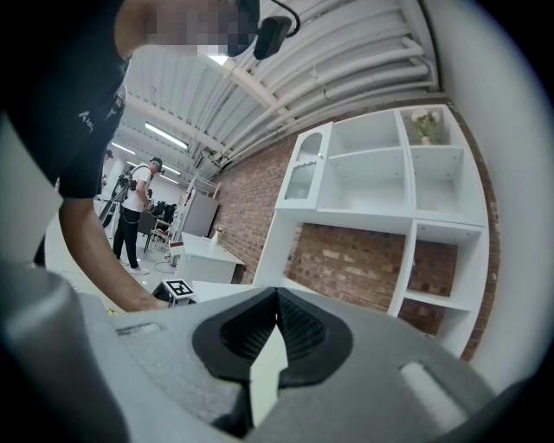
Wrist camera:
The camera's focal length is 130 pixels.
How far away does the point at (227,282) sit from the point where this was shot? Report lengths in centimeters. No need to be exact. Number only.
126
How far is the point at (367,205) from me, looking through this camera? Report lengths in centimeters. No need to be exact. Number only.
68
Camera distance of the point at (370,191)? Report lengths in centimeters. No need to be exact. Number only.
69
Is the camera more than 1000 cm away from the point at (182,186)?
no
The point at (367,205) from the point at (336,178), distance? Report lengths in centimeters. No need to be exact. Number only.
25
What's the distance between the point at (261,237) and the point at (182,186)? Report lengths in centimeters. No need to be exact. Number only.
561
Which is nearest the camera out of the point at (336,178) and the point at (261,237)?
point at (336,178)
